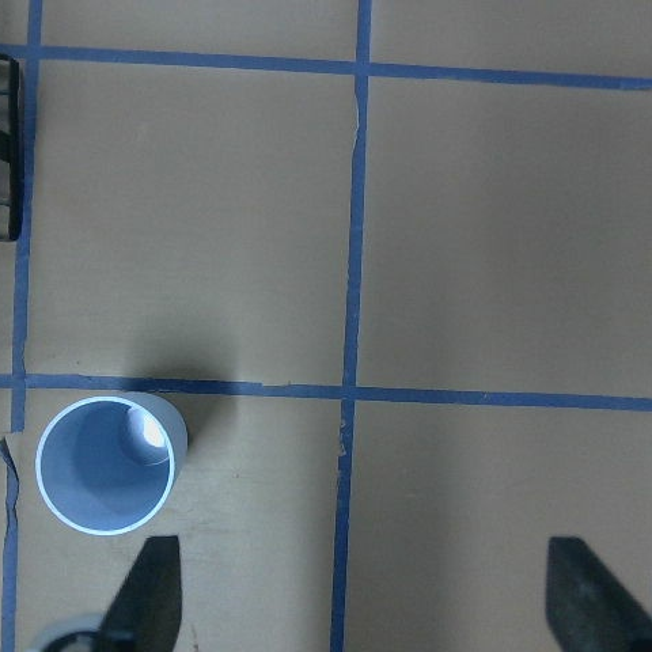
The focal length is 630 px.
<question>What left-right shift would put the TCP in line with the cup @ 113,465? Tell me briefly.</question>
<answer>For the cup @ 113,465: 15.2 cm left.</answer>
<question>How far does the arm still need to advance before the fingertips are even with the cup @ 113,465? Answer in a sentence.</question>
<answer>That'd be 28.0 cm.</answer>
